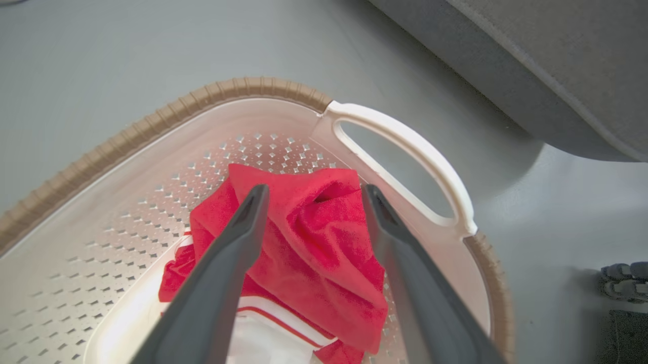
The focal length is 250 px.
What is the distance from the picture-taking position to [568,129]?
0.875 feet

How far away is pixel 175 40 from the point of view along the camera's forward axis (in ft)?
1.065

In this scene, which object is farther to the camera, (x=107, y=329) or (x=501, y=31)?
(x=501, y=31)

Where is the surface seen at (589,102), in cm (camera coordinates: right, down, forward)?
(26.3, -7.1, 23.1)

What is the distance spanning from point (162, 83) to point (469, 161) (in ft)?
1.386

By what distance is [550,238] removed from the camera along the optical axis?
0.335 m

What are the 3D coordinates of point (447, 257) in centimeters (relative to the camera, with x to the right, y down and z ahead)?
(7.7, 5.1, 15.1)

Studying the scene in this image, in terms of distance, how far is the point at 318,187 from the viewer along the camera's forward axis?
0.450ft

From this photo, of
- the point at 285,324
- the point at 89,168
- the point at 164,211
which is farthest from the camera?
the point at 285,324

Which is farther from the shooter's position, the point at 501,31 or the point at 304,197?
the point at 501,31

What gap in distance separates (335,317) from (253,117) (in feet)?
0.471

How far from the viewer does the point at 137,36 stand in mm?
315

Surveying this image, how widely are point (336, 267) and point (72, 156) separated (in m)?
0.310

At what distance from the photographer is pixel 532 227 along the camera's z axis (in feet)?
1.099

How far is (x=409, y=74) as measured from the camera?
38.3 cm

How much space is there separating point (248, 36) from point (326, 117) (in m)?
0.281

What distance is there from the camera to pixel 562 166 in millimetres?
376

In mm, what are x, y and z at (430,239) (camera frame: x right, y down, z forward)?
(68, 42, 156)

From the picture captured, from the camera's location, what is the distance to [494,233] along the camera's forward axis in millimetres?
321

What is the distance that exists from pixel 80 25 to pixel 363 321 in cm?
47.2

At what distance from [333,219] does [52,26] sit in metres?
0.444

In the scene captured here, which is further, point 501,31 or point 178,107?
point 501,31

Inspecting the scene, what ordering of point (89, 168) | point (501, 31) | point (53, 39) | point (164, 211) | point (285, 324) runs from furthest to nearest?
point (53, 39) > point (501, 31) > point (285, 324) > point (164, 211) > point (89, 168)
